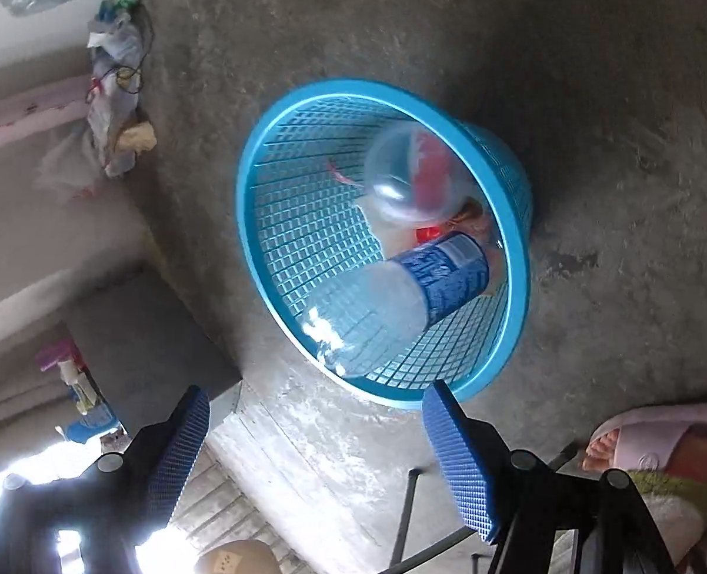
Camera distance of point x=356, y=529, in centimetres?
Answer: 100 cm
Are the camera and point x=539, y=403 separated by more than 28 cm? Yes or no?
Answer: yes
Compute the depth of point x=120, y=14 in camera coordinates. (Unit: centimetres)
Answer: 60 cm
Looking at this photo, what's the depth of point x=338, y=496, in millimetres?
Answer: 964 mm
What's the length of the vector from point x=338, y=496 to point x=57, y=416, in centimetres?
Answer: 110 cm
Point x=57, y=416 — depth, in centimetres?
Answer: 98 cm
